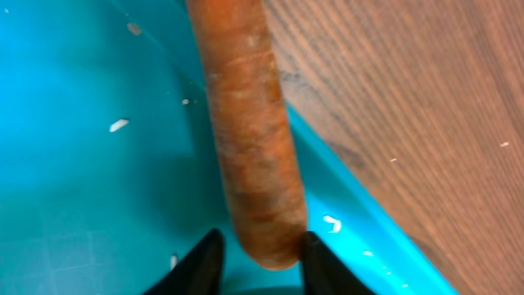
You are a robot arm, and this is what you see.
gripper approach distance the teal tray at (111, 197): 0.006m
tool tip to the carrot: 0.037m
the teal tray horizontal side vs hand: left
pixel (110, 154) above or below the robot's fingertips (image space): above
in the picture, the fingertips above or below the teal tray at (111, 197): below
